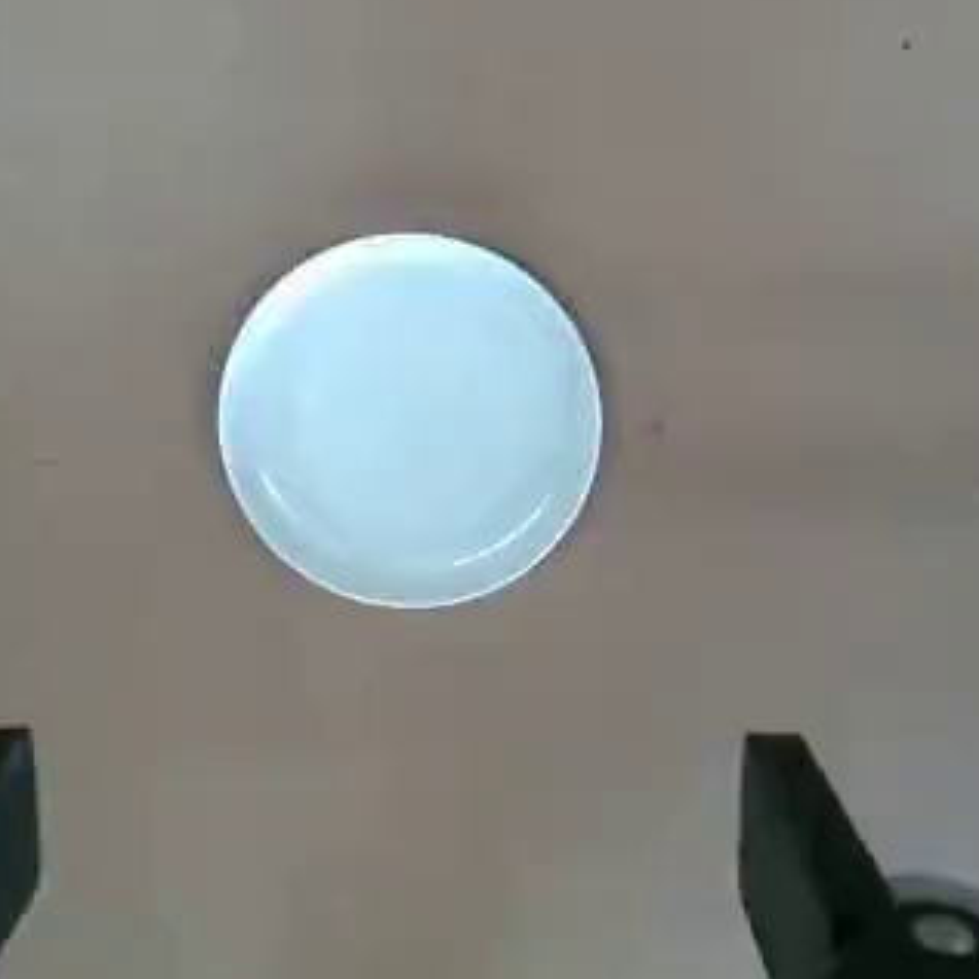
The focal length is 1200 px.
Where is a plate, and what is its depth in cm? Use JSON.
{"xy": [415, 421], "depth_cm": 58.7}
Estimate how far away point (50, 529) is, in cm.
61.3
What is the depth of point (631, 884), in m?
0.638
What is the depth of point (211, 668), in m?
0.624
